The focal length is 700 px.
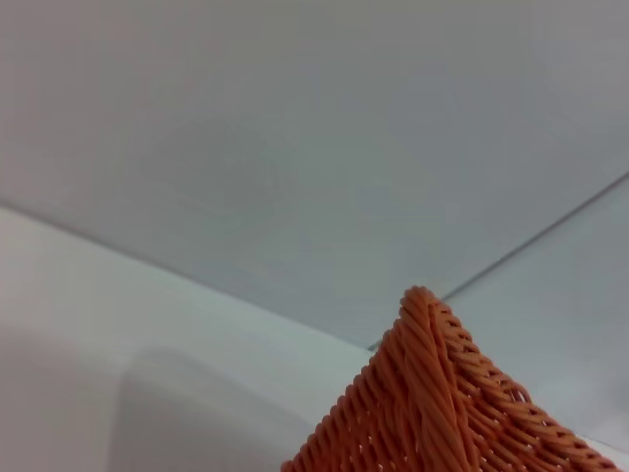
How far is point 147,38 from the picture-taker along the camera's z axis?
32.0cm

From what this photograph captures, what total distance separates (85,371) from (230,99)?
157 millimetres

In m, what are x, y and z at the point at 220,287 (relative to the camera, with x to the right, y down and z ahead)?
(-0.061, 0.033, 0.452)

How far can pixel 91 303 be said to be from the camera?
0.387m

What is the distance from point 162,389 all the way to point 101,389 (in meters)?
0.037

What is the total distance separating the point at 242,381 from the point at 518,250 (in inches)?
7.99

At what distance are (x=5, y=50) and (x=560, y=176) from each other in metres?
0.310

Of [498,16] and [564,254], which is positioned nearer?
[498,16]

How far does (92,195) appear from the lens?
0.384 meters

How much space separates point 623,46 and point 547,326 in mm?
263

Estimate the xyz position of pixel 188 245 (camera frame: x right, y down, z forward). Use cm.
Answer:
(-7.6, 0.6, 42.1)

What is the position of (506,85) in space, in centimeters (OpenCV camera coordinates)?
(9.8, -7.7, 36.4)

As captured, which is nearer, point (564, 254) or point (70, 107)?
point (70, 107)

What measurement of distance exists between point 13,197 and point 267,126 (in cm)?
14.6

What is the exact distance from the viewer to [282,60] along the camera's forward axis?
0.334m

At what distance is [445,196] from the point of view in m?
0.416

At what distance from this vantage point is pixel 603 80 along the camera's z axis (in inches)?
14.73

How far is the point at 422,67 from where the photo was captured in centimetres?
34.3

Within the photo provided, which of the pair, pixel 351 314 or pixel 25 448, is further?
pixel 351 314

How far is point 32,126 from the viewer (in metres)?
0.347

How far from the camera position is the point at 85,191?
15.03 inches
